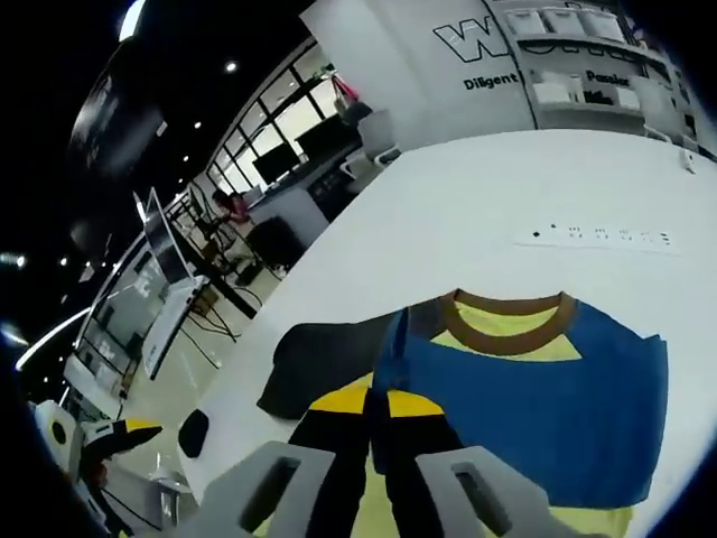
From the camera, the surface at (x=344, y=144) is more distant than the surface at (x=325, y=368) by 6.9 ft.
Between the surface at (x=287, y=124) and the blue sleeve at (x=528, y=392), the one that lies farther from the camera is the surface at (x=287, y=124).
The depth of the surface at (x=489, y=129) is 5.7 ft.
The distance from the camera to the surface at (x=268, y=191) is 8.0 ft.
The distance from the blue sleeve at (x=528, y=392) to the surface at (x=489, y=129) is 7.9 ft.
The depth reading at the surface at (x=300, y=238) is 7.6 ft.
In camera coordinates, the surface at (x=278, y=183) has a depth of 7.8 ft.
